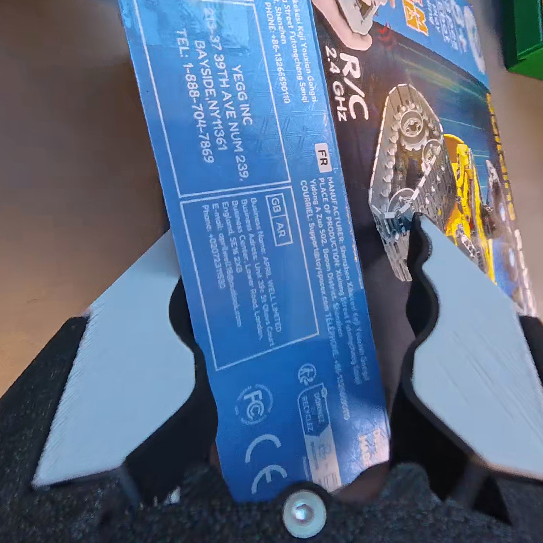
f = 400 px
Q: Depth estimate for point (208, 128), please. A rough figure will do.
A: 4 in.
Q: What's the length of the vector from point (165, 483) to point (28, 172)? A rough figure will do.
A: 8 in.
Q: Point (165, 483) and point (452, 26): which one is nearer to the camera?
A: Point (165, 483).
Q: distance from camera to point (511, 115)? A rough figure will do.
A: 14 in.
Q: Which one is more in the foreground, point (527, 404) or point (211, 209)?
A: Point (527, 404).
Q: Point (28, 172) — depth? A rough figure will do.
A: 9 in.
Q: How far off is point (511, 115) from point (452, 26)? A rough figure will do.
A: 8 in.
